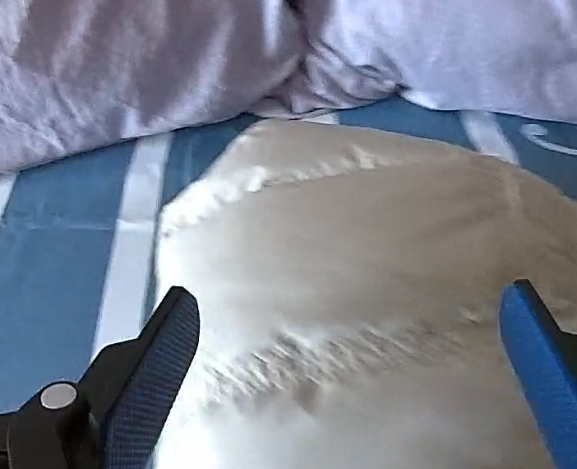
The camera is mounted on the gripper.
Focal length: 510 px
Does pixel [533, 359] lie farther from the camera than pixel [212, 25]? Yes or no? No
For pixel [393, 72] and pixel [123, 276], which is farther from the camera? Pixel [393, 72]
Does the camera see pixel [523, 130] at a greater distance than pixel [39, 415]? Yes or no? Yes
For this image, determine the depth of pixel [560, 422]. 7.6 cm
